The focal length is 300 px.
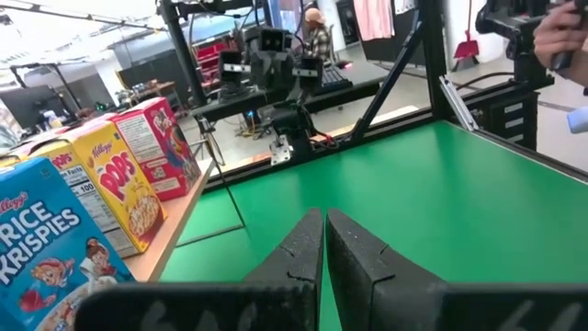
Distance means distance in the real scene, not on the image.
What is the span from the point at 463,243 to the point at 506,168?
19.5cm

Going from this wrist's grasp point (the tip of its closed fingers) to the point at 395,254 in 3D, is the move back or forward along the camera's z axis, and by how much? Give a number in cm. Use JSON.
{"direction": "back", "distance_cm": 4.0}

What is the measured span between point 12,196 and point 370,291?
0.673 feet

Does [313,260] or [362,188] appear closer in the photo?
[313,260]

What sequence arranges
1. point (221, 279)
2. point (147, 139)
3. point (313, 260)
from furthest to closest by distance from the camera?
point (221, 279) > point (147, 139) > point (313, 260)

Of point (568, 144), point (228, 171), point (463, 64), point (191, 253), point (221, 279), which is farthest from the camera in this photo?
point (463, 64)

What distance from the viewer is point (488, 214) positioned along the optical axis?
40.2 cm

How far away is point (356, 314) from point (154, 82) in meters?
5.242

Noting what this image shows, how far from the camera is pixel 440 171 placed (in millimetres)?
533

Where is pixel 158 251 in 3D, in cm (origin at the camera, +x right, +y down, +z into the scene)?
(-13.2, 8.0, 28.3)

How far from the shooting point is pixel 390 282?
57 mm

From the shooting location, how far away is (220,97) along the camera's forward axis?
1.168m

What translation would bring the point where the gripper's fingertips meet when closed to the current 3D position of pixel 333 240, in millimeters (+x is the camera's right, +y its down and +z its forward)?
(1, 2, -23)

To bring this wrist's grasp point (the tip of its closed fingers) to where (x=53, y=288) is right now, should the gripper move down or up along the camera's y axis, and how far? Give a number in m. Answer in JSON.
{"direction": "down", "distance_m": 0.051}

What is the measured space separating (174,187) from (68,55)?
5.130 metres

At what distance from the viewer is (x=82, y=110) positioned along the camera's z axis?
165.27 inches

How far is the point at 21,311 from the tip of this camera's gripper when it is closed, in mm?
171

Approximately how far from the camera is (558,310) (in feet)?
0.117

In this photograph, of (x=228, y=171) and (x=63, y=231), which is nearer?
(x=63, y=231)

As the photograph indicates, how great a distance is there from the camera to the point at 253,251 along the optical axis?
49.0 centimetres

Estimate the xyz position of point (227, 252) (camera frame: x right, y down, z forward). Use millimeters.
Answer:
(-119, 144, 509)

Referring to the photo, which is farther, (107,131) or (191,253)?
(191,253)

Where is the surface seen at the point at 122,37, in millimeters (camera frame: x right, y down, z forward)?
(-2578, -1941, 4364)

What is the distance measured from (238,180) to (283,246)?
2.303 ft

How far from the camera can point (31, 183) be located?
0.178m

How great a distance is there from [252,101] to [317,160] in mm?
500

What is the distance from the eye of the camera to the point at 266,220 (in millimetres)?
563
